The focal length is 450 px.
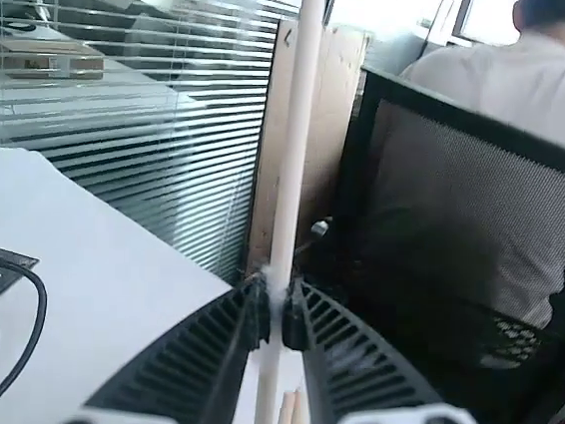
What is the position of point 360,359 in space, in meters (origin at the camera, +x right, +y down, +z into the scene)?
(0.017, 0.032, 0.096)

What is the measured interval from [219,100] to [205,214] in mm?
293

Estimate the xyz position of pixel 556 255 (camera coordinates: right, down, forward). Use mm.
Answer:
(392, 63, 636)

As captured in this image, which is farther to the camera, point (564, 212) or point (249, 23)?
point (249, 23)

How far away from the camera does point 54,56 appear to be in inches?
31.18

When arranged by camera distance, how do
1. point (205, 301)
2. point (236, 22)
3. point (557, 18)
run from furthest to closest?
point (236, 22)
point (557, 18)
point (205, 301)

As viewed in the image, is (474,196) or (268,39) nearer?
(474,196)

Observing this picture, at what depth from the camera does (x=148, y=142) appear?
96.7 cm

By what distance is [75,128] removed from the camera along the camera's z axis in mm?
853

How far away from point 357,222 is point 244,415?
0.500 m

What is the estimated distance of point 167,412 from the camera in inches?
3.25

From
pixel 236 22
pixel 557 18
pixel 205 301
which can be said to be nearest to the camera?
pixel 205 301

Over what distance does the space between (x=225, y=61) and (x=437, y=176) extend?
1.925 feet

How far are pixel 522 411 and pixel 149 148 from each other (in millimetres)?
852

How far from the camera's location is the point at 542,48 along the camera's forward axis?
0.715 meters

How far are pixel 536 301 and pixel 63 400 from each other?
0.633 m

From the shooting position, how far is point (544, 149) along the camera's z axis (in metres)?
0.593

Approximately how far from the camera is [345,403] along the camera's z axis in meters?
0.084

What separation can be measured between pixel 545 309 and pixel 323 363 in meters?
0.700

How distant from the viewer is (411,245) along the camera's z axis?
2.489 ft

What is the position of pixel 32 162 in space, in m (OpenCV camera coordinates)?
(-0.367, -0.073, 0.676)

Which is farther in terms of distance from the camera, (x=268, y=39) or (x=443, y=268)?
(x=268, y=39)

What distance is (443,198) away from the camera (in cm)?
69.7
